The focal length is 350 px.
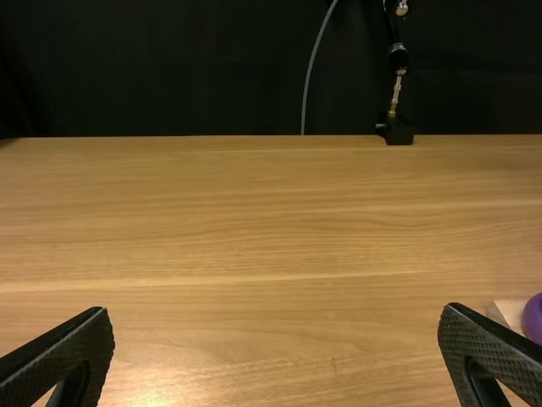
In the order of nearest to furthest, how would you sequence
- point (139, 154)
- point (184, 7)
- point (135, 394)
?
point (135, 394) → point (139, 154) → point (184, 7)

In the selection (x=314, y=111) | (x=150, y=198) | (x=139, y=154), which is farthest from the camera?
(x=314, y=111)

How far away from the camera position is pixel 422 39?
26.12 inches

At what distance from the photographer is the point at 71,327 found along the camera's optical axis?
71 mm

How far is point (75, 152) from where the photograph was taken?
1.740 feet

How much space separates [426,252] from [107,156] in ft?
1.496

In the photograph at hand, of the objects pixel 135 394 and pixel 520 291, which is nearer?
pixel 135 394

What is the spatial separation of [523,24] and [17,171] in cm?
91.1

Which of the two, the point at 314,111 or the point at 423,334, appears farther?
the point at 314,111

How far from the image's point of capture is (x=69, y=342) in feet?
0.222

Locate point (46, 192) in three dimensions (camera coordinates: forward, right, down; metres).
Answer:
(0.429, -0.283, -0.014)

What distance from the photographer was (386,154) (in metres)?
0.554

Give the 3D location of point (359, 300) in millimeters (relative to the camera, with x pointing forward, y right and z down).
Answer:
(293, 76, 82)

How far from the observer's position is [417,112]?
2.415 ft

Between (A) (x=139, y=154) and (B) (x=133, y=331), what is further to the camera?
(A) (x=139, y=154)

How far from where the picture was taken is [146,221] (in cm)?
38.2

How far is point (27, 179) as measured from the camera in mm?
454

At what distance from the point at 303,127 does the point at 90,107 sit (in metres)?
0.407

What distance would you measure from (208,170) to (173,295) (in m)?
0.235

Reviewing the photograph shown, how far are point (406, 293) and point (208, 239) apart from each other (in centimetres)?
19.6

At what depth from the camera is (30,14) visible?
56.0cm

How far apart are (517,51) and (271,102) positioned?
505mm

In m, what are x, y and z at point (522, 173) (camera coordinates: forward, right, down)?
(0.507, 0.375, -0.045)
